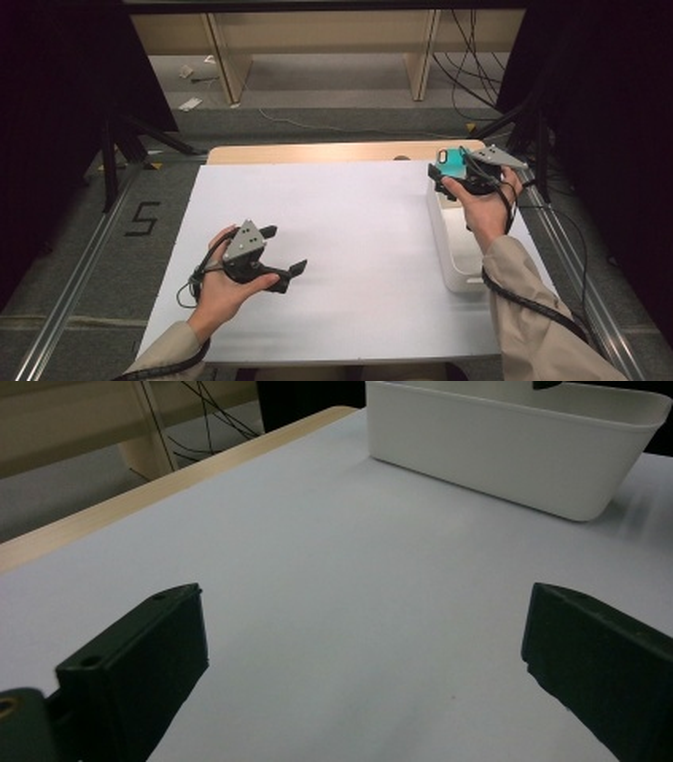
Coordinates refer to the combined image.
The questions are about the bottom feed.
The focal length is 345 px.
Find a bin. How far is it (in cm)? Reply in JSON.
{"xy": [508, 445], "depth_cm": 32.0}
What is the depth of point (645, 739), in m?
0.063
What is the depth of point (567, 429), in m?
0.285
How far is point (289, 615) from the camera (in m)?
0.254
